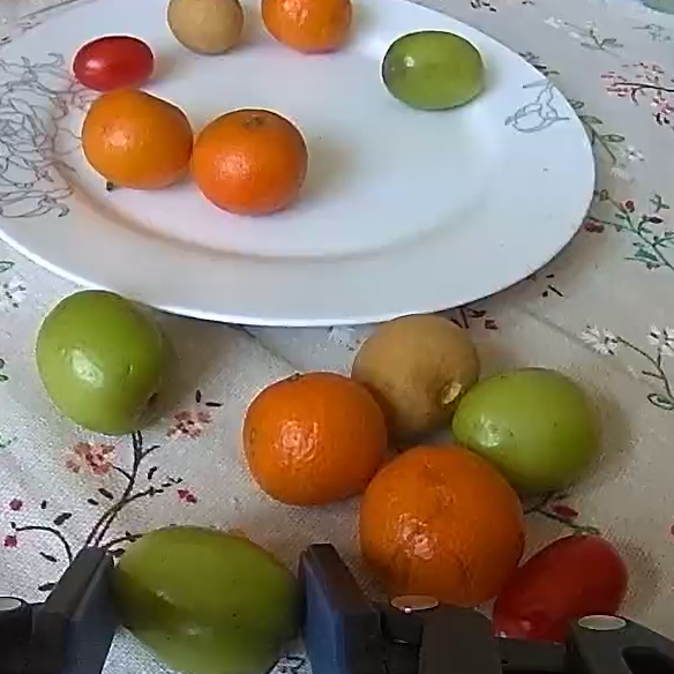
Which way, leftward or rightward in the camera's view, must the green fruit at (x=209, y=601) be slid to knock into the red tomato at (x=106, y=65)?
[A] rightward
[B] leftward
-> [B]
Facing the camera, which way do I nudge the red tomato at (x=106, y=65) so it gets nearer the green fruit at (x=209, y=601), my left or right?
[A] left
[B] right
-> [A]
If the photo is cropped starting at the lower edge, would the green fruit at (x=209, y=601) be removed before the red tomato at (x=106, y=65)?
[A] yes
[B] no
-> [A]
